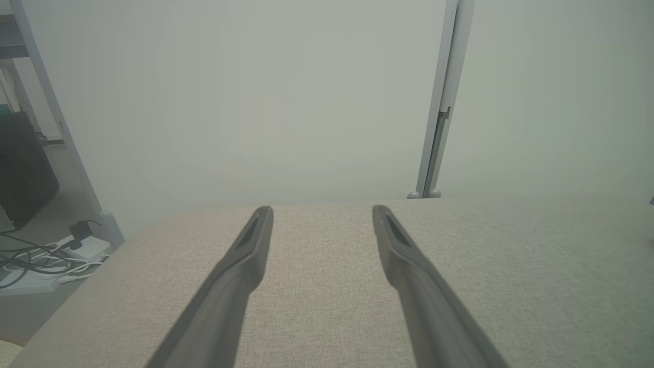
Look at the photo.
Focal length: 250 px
Quick one: depth of the point at [579, 113]? Tell me briefly.
Answer: Looks like 73.6 centimetres.
Of the point at [575, 310] and the point at [227, 39], which one is farther from the camera? Answer in a sentence.
Answer: It's the point at [227, 39].
Which one is less deep in the scene, the point at [459, 87] or the point at [320, 237]? Answer in a sentence.
Answer: The point at [320, 237] is in front.
I want to know how far the point at [299, 316] is from the camera. Tell me briefly.
Answer: Depth: 25.9 centimetres.
